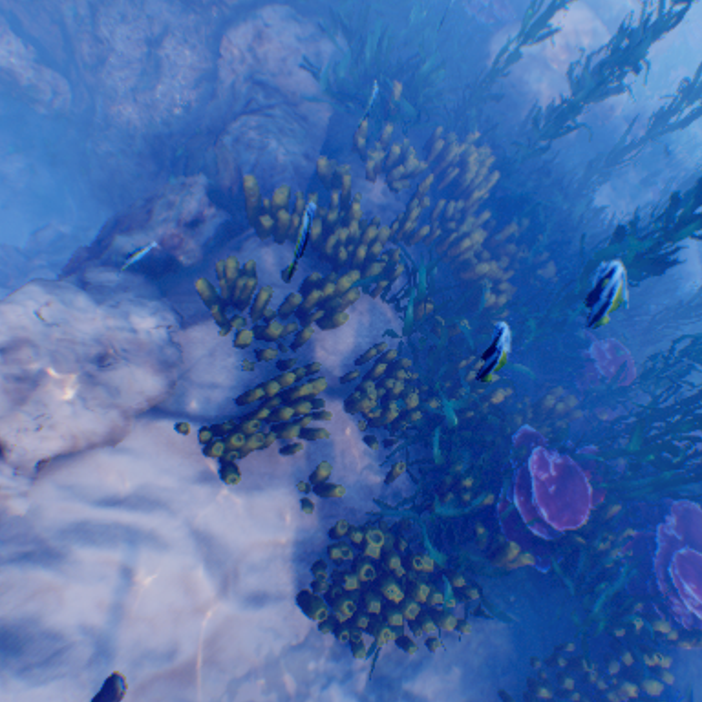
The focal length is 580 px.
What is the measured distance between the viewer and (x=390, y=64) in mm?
10389

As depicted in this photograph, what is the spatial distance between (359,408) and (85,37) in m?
9.34

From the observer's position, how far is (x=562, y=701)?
6.34 m

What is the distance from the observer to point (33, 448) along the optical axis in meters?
5.65

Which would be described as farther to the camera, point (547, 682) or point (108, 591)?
point (547, 682)

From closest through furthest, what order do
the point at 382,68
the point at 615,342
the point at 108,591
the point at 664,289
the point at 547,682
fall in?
the point at 108,591 → the point at 547,682 → the point at 615,342 → the point at 382,68 → the point at 664,289

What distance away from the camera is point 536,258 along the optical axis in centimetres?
976

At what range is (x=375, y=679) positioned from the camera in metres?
6.50

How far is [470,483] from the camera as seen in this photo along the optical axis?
6885mm

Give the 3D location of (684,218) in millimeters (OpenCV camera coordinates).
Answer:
(3891, -1538, 6437)

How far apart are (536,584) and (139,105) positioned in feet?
34.7

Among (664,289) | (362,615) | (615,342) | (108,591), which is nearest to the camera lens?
(108,591)

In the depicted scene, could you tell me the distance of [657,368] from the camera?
810cm

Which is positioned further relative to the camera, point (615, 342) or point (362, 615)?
point (615, 342)

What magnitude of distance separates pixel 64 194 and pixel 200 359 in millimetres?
11650

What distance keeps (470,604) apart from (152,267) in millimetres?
5801

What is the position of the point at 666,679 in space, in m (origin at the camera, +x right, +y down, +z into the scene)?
(3.79, 3.94, 6.53)

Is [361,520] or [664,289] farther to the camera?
[664,289]

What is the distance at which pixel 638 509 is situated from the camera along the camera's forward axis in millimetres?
7574

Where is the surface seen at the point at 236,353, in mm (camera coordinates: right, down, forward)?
(-1232, 39, 6717)

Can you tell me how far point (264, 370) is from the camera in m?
6.80

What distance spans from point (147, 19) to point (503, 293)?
820 cm

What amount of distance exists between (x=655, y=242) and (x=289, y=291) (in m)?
4.44
